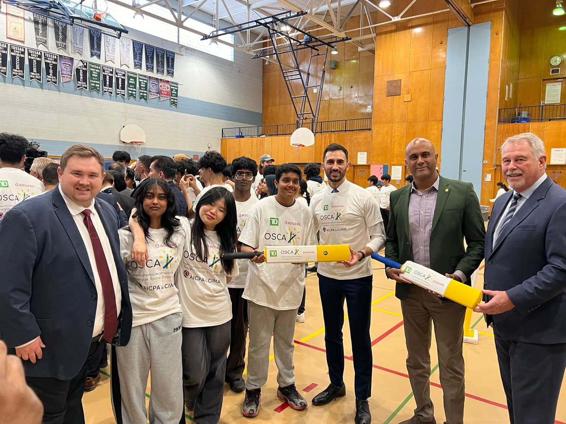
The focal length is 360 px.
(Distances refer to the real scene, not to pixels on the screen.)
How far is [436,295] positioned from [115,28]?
36.9 feet

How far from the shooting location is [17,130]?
39.6ft

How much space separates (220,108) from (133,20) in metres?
5.79

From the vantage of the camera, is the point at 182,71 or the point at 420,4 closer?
the point at 420,4

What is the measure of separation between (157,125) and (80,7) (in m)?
6.69

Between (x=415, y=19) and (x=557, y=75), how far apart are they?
6.42 meters

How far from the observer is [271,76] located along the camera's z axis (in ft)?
70.8

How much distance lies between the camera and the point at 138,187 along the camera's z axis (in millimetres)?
2330

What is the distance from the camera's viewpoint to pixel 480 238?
97.1 inches

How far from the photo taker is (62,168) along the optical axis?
1.90 m

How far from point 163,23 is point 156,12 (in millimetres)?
545

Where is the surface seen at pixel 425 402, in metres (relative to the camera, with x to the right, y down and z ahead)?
(1.06, 1.42, 2.66)

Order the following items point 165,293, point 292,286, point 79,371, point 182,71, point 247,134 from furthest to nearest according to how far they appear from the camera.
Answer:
point 247,134
point 182,71
point 292,286
point 165,293
point 79,371

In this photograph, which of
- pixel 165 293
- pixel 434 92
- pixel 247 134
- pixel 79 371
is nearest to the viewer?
pixel 79 371

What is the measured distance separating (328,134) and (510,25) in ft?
26.9

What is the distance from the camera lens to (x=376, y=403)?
3.03 meters

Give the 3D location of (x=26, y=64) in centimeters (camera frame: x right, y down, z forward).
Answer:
(-878, -506, 1222)

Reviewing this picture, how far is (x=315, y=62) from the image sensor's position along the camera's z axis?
19781 millimetres

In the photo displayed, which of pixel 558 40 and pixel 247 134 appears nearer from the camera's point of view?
pixel 558 40

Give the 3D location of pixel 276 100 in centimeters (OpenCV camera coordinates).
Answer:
(-38, -677, 2159)

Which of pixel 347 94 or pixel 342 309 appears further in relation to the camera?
pixel 347 94

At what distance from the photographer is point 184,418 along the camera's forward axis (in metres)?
2.43

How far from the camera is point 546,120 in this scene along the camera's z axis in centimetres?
1291
